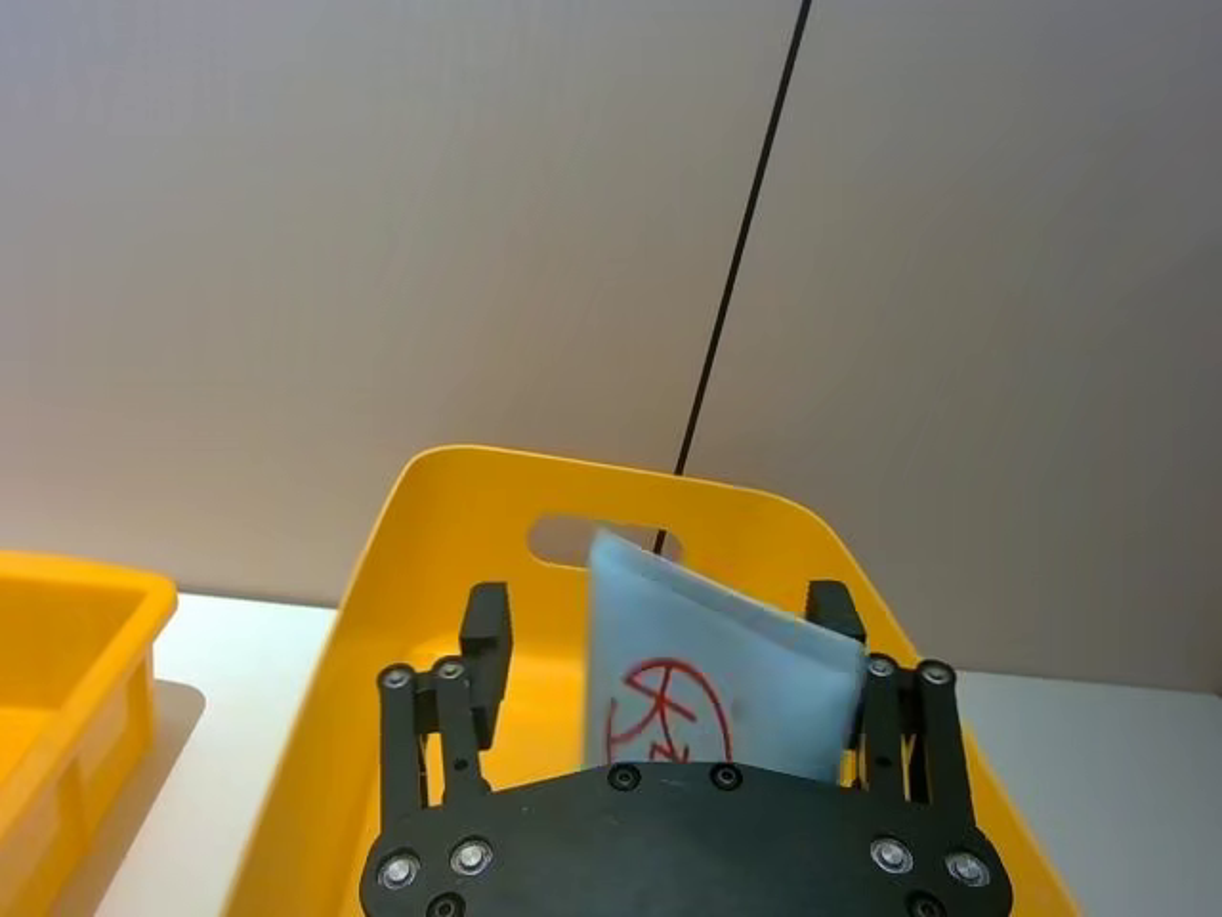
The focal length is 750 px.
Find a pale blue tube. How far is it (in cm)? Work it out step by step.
Pixel: (718, 671)
Edge pixels: (587, 647), (859, 665)
Span in the image = √((859 − 587)² + (665 − 647)²) = 273 px
Physical span ≈ 5.6 cm
Distance from the camera = focal length × physical span ÷ span in the image = 750 × 5.6 ÷ 273 = 15.4 cm
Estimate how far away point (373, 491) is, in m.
0.39
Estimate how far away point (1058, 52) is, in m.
0.33
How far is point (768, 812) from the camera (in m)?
0.11
